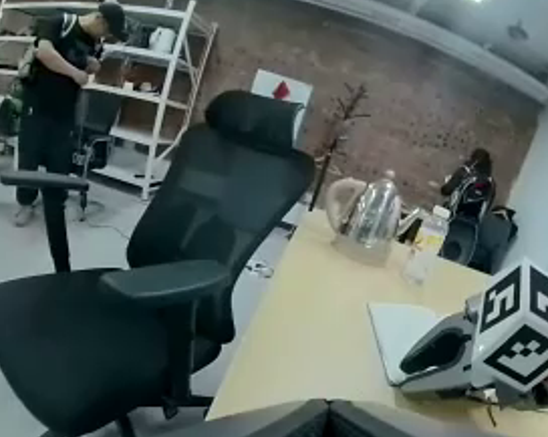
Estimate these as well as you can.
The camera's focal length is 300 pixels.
Q: So how far is the surface at x=371, y=137 from the surface at x=254, y=256? Use metres.
A: Roughly 1.90 m
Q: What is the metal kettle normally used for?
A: Boiling or pouring water
Q: Please compute the straight-line distance between the notebook @ x=393, y=335 and the surface at x=492, y=391. Use metres.
A: Roughly 0.16 m
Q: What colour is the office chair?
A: Black
Q: How far is the surface at x=190, y=7 located from the surface at x=188, y=433? Use metres.
A: Roughly 3.35 m
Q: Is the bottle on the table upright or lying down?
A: Upright
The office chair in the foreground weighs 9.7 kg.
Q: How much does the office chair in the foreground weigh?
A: The office chair in the foreground weighs 9.7 kg.
